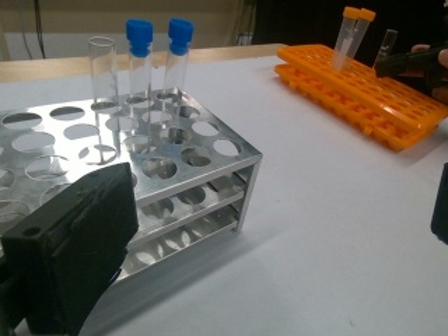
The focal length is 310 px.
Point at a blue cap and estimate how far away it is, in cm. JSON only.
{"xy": [139, 27], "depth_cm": 18.0}
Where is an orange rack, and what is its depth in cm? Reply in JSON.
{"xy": [396, 115], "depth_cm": 36.9}
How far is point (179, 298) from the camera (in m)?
0.19
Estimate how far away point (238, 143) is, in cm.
19.9
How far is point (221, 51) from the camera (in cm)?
60.9
